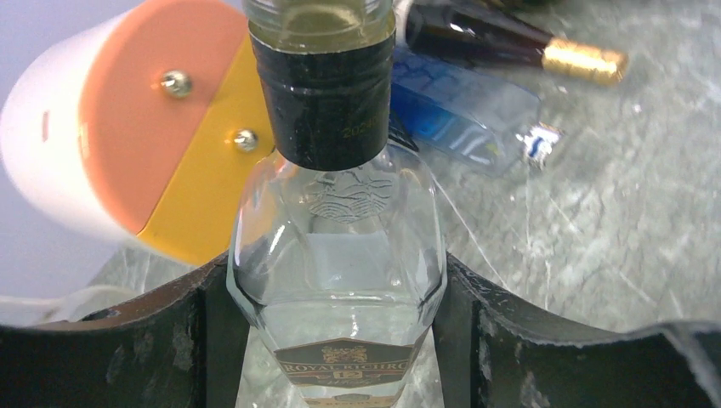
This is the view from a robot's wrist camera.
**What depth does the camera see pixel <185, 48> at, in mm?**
about 290 millimeters

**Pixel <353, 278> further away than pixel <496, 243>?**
no

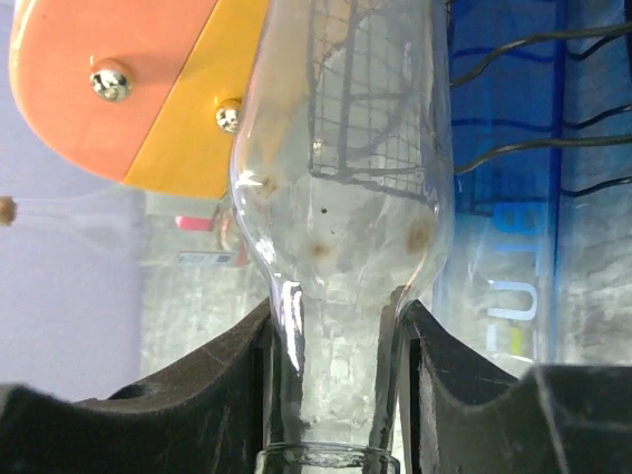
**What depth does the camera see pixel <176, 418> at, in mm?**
about 58 millimeters

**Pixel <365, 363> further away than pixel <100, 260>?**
no

